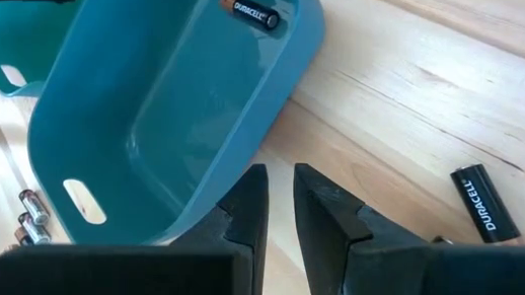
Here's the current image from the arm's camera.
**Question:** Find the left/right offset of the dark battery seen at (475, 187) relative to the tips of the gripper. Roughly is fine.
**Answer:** 9 centimeters right

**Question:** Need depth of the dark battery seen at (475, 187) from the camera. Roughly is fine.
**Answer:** 14 centimeters

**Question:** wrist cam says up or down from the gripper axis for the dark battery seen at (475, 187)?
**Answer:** down

